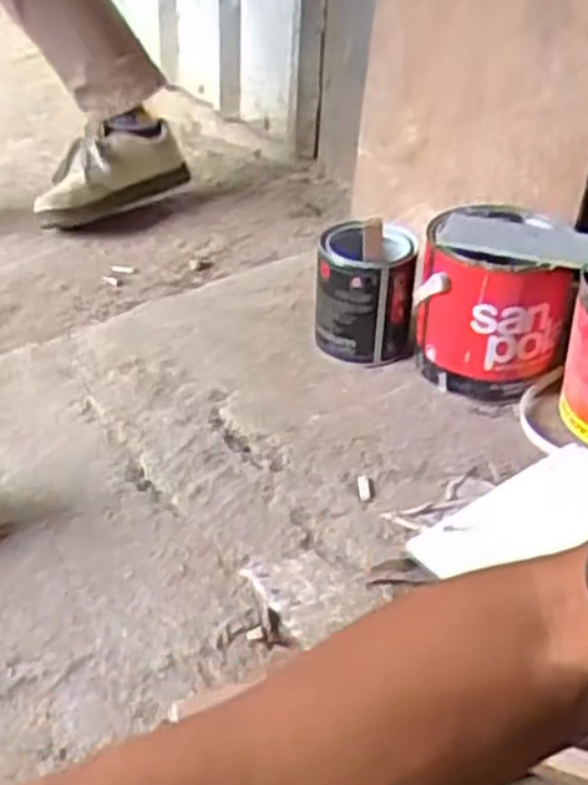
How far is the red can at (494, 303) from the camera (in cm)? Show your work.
Endpoints: (494, 203), (494, 402)
Actual span ~ 21.5 cm
Apparent span = 402 - 203 = 199 px
Focal length ~ 910 px
Depth = focal length * actual span / apparent span = 910 * 21.5 / 199 = 98.3 cm
